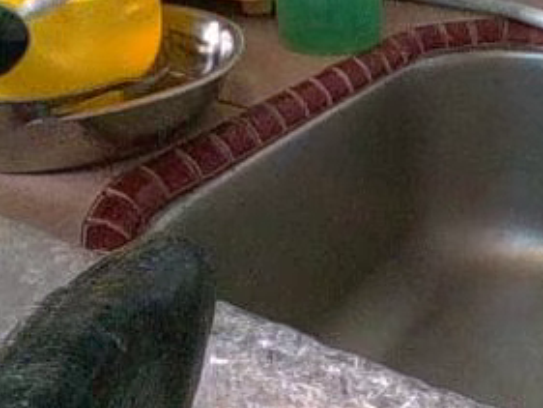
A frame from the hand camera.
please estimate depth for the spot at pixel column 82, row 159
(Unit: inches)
12.7 inches
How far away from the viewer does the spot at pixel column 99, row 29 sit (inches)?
12.9 inches
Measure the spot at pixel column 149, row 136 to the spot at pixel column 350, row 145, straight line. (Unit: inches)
5.1 inches
